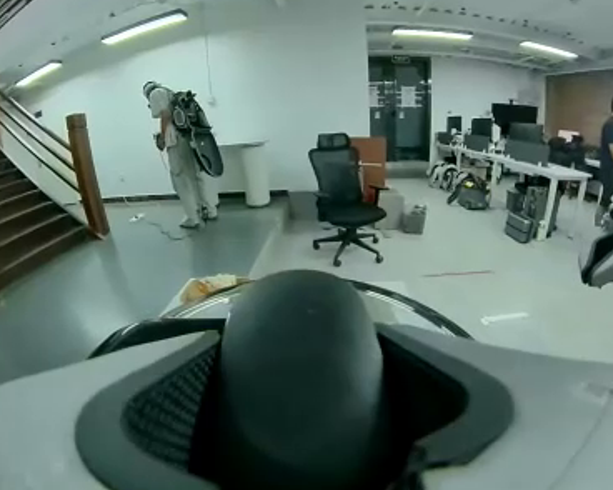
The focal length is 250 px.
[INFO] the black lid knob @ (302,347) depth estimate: 0.10 m
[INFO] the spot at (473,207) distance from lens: 3.22 m
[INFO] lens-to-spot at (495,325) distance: 1.42 m
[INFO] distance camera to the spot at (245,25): 2.28 m
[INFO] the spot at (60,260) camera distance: 1.69 m
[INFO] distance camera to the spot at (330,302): 0.11 m
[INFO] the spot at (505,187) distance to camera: 4.16 m
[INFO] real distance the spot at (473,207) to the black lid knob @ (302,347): 3.97 m
